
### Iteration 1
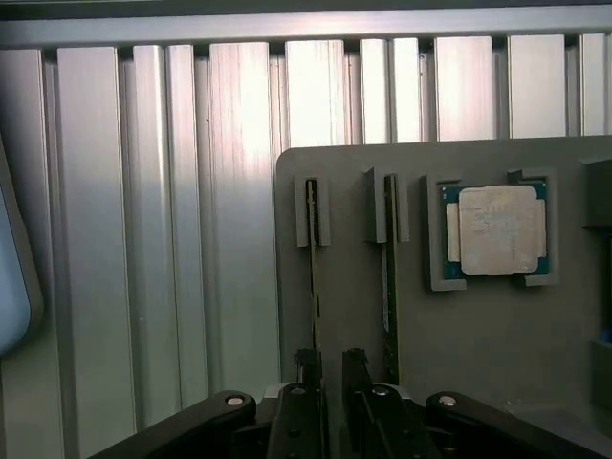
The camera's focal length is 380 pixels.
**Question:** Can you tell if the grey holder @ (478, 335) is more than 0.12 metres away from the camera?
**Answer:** Yes

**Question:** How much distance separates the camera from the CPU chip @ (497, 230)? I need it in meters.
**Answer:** 0.181 metres


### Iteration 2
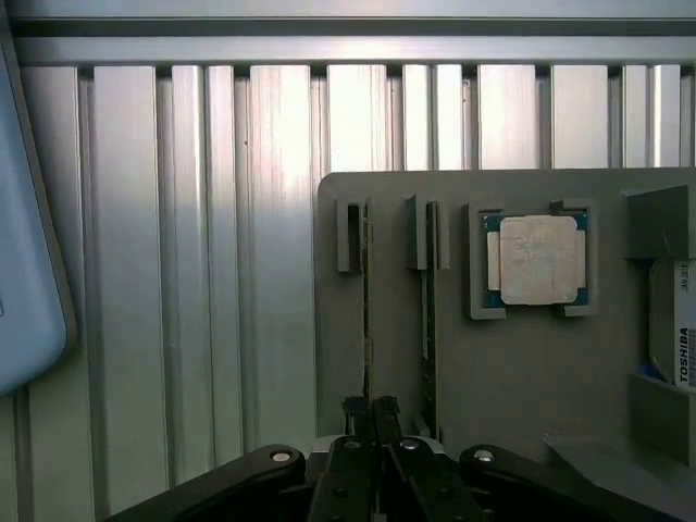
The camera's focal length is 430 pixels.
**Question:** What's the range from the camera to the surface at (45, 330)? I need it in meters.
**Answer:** 0.186 metres


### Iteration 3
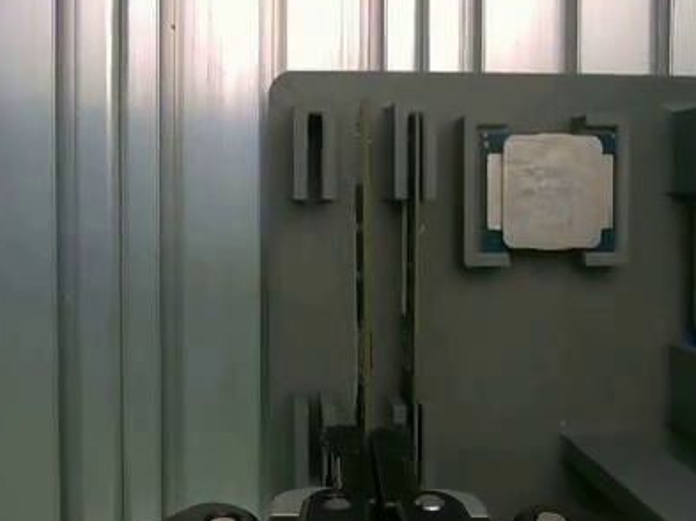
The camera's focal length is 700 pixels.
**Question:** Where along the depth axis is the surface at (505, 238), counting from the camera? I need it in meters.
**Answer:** 0.263 metres

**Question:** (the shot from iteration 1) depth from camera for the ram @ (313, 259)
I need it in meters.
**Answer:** 0.174 metres

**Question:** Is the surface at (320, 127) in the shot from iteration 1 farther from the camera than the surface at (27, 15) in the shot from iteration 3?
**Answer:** No

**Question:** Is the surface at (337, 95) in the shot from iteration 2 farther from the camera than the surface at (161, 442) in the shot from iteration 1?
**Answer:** Yes

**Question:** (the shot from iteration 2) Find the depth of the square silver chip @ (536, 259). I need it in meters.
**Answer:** 0.206 metres

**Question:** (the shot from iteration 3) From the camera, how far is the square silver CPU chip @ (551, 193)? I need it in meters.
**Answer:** 0.263 metres

